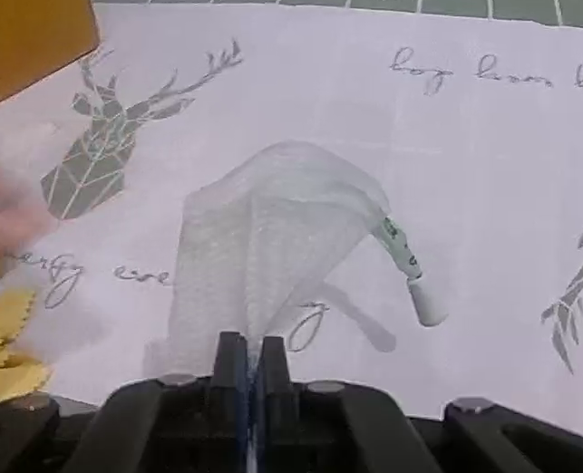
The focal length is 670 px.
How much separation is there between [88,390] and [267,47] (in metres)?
0.243

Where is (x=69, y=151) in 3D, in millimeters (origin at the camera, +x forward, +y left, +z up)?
(359, 122, 46)

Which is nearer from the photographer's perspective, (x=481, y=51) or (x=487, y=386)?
(x=487, y=386)

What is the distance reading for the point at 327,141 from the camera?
346 mm

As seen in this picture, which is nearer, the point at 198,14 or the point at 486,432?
the point at 486,432

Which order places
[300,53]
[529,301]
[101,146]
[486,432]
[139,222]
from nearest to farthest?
1. [486,432]
2. [529,301]
3. [139,222]
4. [101,146]
5. [300,53]

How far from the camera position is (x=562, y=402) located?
0.788 feet

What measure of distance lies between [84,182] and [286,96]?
0.396 ft

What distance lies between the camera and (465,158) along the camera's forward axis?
33.2 centimetres

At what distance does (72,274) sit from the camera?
301 mm

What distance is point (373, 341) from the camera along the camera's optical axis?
0.267m

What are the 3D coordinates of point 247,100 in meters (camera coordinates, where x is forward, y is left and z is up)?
(0.376, 0.025, 0.076)

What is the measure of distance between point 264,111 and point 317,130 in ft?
0.115

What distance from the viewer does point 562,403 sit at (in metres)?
0.240

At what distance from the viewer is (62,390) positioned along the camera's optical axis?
0.849ft

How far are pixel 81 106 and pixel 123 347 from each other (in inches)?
6.92

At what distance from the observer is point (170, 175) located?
34.0cm

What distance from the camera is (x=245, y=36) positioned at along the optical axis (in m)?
0.420

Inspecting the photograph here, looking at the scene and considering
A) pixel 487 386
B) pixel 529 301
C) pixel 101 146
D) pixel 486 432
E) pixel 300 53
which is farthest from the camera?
pixel 300 53

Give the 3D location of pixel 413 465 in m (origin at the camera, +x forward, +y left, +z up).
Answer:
(0.075, -0.014, -0.027)

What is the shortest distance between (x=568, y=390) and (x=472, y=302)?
55mm

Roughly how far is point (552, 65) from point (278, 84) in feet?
0.541

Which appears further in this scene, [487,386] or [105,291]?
[105,291]
